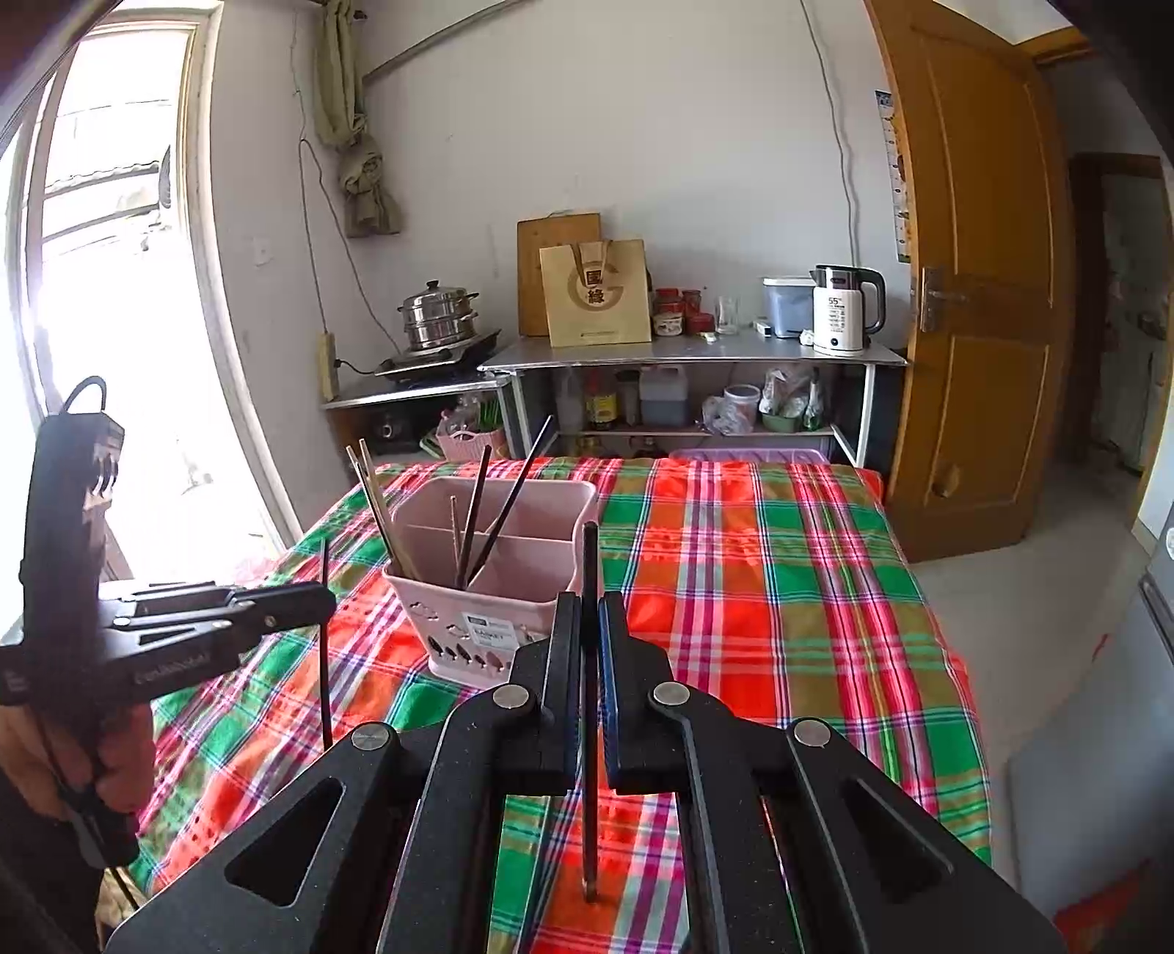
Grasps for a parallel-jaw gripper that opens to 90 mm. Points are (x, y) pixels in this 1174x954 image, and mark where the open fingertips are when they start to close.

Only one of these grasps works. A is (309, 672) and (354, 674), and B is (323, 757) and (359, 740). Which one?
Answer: A

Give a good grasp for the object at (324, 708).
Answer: [[309, 722], [335, 662]]

